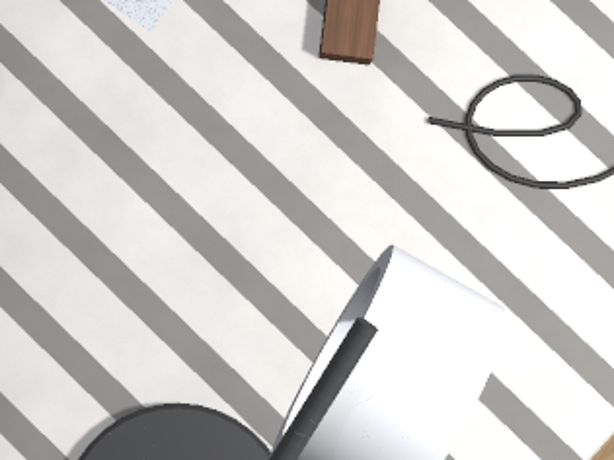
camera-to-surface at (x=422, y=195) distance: 88.2 cm
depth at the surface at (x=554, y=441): 87.5 cm
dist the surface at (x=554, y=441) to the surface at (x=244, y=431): 18.7 cm
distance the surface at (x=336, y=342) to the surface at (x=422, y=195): 30.5 cm
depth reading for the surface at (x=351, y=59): 87.6 cm
